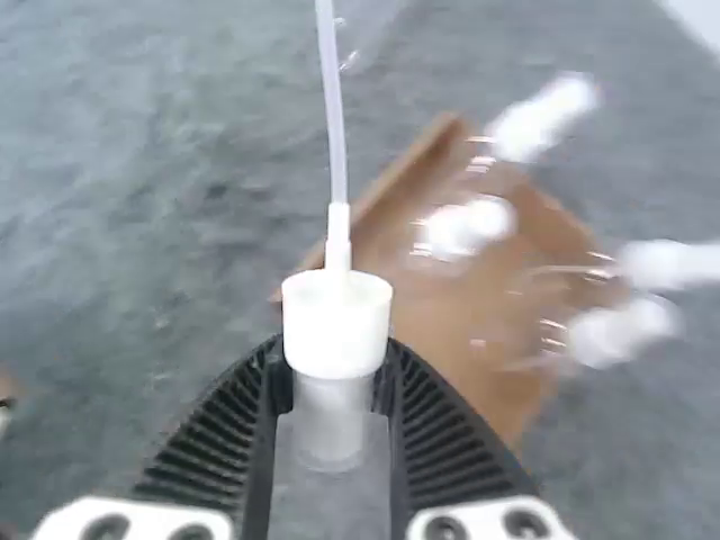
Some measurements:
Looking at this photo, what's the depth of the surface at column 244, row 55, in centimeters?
34.4 cm
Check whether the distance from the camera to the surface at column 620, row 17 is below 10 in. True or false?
false
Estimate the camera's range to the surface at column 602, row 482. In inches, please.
13.0 in
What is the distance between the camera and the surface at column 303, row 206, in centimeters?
33.3 cm
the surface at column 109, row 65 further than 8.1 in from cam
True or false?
true
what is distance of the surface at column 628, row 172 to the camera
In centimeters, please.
37.9 cm
